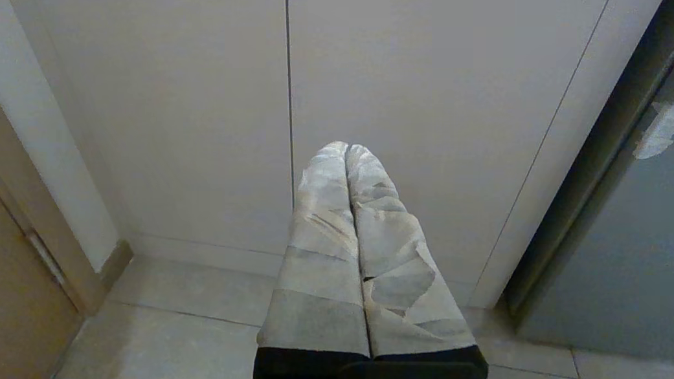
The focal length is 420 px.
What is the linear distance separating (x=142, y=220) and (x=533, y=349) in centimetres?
121.9

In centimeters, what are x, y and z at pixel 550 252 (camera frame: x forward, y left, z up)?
(108.8, -52.4, -15.6)

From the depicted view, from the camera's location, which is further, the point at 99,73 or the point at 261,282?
the point at 261,282

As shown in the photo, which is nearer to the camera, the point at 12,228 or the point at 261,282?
the point at 12,228

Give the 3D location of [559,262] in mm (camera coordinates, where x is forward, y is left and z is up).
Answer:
(1054, -531, -176)

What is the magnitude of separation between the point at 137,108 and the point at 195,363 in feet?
2.27

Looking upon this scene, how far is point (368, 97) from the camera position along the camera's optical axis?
0.89 m

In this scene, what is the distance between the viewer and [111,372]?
1.11 m

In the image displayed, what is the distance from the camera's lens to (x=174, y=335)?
1.18m

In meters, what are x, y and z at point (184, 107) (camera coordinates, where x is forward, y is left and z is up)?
(0.959, 0.356, 0.192)

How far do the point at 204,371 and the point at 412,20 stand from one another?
3.245ft

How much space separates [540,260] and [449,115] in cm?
50.3

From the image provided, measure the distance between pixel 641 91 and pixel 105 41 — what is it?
105.8 centimetres

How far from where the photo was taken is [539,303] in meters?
1.16

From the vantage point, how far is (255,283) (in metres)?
1.30

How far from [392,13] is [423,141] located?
0.29m

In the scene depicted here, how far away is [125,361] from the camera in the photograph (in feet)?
3.69

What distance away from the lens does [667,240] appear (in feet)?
3.09

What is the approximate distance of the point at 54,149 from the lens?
1.01 m

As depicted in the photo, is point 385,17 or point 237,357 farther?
point 237,357

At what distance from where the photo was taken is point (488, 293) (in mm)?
1313
